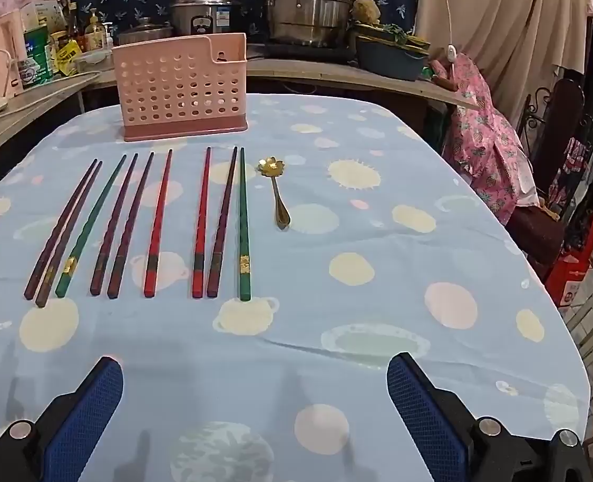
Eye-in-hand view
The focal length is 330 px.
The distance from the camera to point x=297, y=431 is 152 millimeters.
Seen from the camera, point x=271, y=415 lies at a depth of 158 millimeters.
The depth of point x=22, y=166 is 366 millimeters.
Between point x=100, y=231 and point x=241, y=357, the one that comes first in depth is point x=241, y=357.
